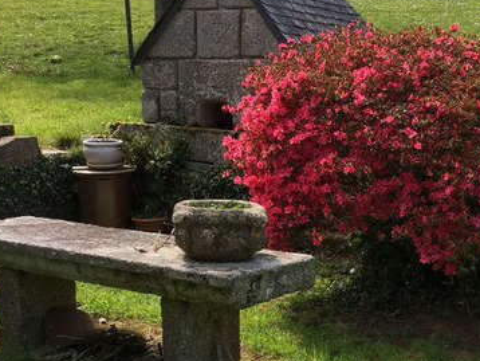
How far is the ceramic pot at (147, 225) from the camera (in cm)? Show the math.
Edge pixels: (132, 223), (166, 224)
Real size ≈ 35.7 cm
Size in the image = √((166 − 132)² + (224 − 223)²) = 34 px
Focal length ≈ 810 px
Depth = focal length × real size ÷ size in the image = 810 × 35.7 ÷ 34 = 850.5 cm
